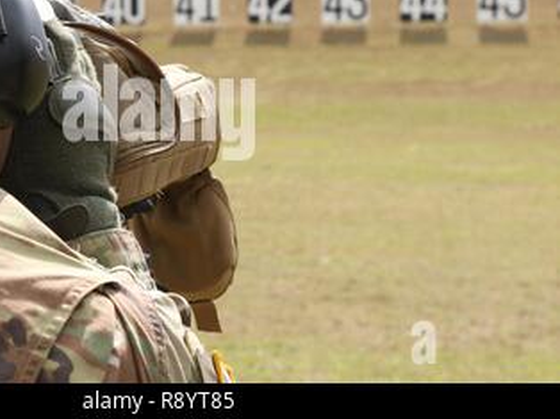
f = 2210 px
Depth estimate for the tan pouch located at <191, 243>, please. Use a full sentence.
The tan pouch located at <191, 243> is at a depth of 205 cm.
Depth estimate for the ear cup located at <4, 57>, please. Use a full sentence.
The ear cup located at <4, 57> is at a depth of 161 cm.
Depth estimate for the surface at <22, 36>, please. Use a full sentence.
The surface at <22, 36> is at a depth of 163 cm.
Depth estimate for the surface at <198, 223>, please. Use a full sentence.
The surface at <198, 223> is at a depth of 205 cm.
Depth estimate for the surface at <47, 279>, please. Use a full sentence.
The surface at <47, 279> is at a depth of 148 cm.
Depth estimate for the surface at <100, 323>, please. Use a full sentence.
The surface at <100, 323> is at a depth of 148 cm.
